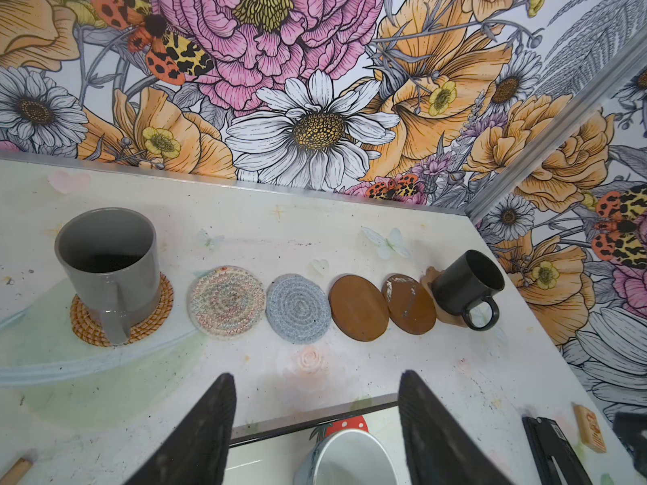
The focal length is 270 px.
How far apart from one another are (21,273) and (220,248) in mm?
233

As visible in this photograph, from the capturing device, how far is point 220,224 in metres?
0.476

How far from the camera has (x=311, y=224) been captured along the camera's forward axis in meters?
0.558

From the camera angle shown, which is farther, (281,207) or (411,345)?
(281,207)

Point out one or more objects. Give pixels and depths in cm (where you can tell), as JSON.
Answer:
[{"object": "black cup", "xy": [465, 283], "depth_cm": 48.9}, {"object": "grey cup", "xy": [108, 268]}, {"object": "small tan block", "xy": [588, 426], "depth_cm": 49.1}]

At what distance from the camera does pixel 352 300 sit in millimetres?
468

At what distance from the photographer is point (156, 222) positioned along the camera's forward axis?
1.424 ft

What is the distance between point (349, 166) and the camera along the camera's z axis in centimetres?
62.3

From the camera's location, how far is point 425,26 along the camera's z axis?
43.8 centimetres

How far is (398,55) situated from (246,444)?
22.52 inches

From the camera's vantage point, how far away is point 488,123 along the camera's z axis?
622 millimetres

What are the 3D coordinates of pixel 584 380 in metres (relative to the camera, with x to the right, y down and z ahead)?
(0.576, 0.286, 0.623)

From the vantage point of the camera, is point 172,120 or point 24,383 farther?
point 172,120

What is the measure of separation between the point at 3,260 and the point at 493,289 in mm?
701

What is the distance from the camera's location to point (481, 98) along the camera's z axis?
565 millimetres

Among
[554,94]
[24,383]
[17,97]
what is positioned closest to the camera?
[24,383]

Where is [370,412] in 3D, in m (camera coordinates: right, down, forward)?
(0.061, 0.207, 0.365)

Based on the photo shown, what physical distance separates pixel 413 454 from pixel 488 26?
0.609 m
